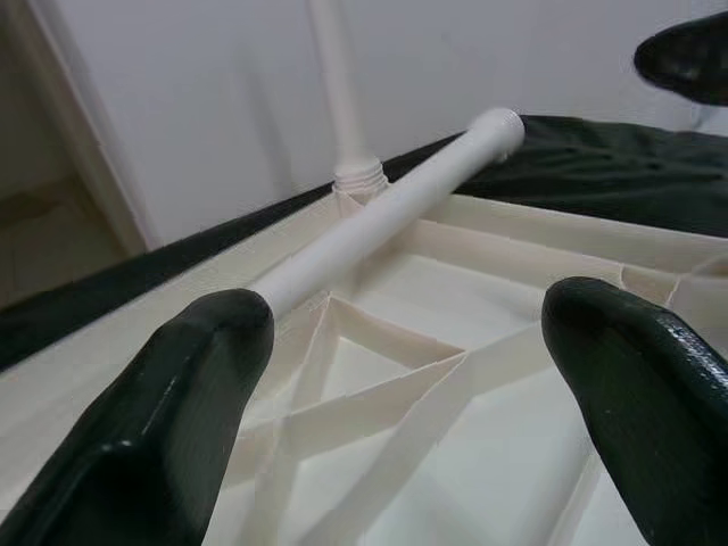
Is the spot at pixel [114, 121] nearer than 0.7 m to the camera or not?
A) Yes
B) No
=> A
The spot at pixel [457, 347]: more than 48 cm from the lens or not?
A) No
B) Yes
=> A
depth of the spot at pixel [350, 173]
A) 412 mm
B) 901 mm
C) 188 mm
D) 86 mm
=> A
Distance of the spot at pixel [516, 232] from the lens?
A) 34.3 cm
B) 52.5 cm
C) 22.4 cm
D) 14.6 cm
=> A
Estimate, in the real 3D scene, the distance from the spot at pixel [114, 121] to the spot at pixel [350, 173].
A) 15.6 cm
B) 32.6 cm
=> B
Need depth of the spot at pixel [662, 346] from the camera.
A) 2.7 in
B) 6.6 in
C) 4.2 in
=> A
